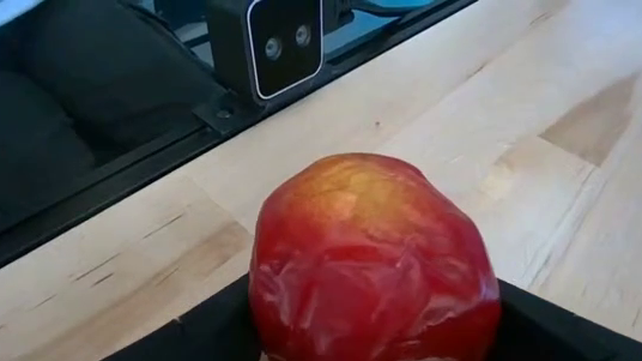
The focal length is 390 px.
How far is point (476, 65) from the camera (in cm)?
24.0
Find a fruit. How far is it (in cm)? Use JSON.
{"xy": [376, 295], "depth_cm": 7.3}
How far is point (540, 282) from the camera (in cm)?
14.2
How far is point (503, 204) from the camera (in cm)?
16.6
